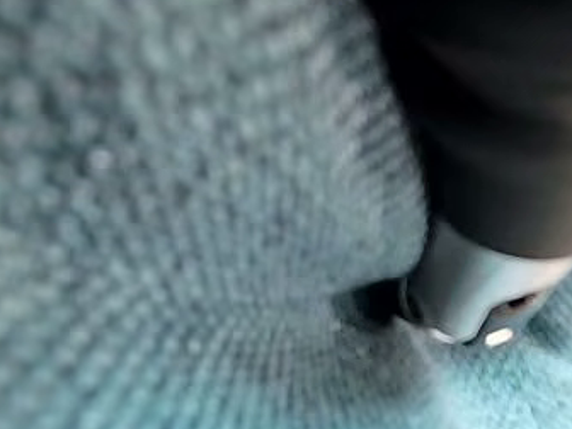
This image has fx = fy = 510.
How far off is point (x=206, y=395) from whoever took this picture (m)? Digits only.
0.064
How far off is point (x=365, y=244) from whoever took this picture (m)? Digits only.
0.080
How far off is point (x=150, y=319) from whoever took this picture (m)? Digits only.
0.062
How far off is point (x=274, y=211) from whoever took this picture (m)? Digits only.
0.068
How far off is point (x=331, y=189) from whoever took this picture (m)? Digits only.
0.071
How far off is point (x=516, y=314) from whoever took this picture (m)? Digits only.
0.087
